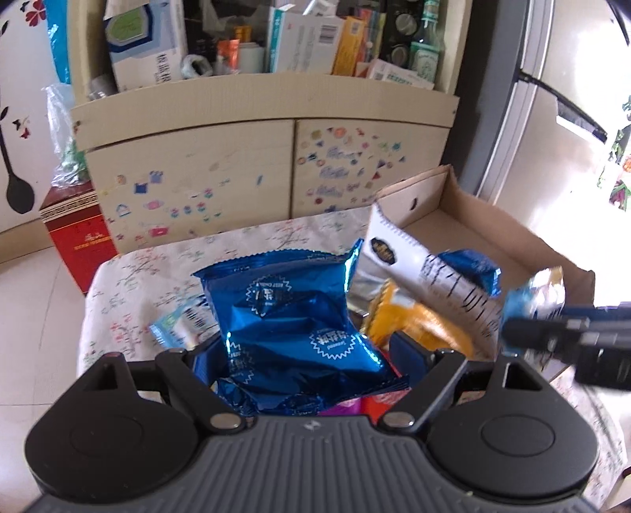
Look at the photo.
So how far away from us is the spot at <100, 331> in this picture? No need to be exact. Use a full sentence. The distance between the lens and the spot at <100, 331> is 0.25 meters.
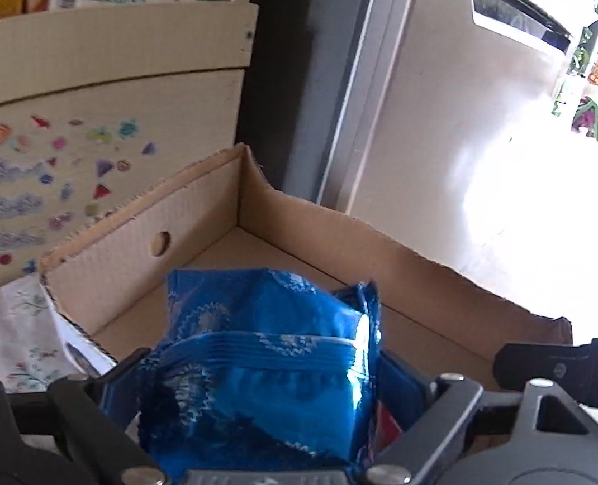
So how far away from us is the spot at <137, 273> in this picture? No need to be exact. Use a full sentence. The distance between the lens and the spot at <137, 273> is 0.27 meters.
